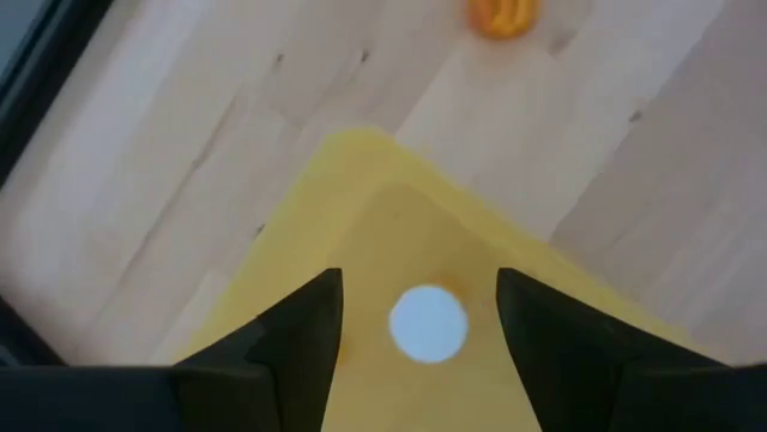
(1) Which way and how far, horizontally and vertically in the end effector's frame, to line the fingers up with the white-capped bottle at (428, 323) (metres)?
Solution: Right by 0.004 metres / down by 0.024 metres
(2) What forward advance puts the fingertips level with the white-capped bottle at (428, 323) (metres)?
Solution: 0.017 metres
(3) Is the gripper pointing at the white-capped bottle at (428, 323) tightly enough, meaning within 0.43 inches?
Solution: No
